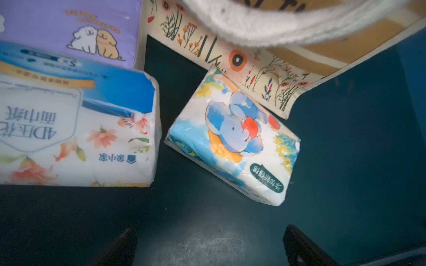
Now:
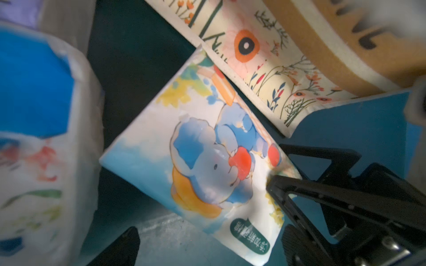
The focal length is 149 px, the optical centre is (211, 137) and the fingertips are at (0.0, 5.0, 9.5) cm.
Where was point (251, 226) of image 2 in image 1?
[266, 170]
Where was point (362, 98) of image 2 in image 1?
[328, 76]
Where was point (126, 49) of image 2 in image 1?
[162, 77]
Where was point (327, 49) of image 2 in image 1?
[286, 46]
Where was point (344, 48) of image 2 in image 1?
[294, 45]
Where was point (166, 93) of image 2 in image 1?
[198, 91]
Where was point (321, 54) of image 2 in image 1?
[284, 50]
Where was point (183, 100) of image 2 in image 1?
[208, 93]
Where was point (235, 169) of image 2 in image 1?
[246, 130]
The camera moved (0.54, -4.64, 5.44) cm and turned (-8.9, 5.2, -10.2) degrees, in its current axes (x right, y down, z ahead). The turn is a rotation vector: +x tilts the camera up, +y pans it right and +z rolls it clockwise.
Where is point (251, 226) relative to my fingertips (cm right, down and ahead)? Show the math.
Match in image 1: (266, 170)
Lens distortion: small
With the camera's turn undone = (266, 170) rotated by (8.9, -5.2, 10.2) degrees = (246, 153)
Shift in y = 153 - 226 = -73 px
Pixels from centre = 153 - 137 = 16 px
Depth = (focal length * move down - pixels from centre * move ahead) / shift = (149 * (-4.64) - 16 * 5.44) / (-73) = (-691.36 - 87.04) / (-73) = -778.4 / (-73) = 10.7 cm
Right of the camera ≈ 2.9 cm
Down from the camera ≈ 6.0 cm
From the fingertips = (right, down, depth) - fingertips = (2.9, 6.0, 10.7) - (0.0, 5.0, 9.5) = (2.9, 1.0, 1.2) cm
If I closed now, would that point be between the fingertips? maybe
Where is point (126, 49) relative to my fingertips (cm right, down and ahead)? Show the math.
Match in image 1: (162, 77)
Lens distortion: small
With the camera's turn undone = (162, 77) rotated by (8.9, -5.2, 10.2) degrees = (157, 35)
Shift in x = 157 - 126 = 31 px
Pixels from centre = 157 - 211 = -54 px
Depth = (focal length * move right - pixels from centre * move ahead) / shift = (149 * 0.54 - (-54) * 5.44) / 31 = (80.46 - (-293.76)) / 31 = 374.22 / 31 = 12.1 cm
Right of the camera ≈ -6.9 cm
Down from the camera ≈ -6.7 cm
From the fingertips = (right, down, depth) - fingertips = (-6.9, -6.7, 12.1) - (0.0, 5.0, 9.5) = (-6.9, -11.7, 2.6) cm
If I closed now, would that point be between the fingertips? no
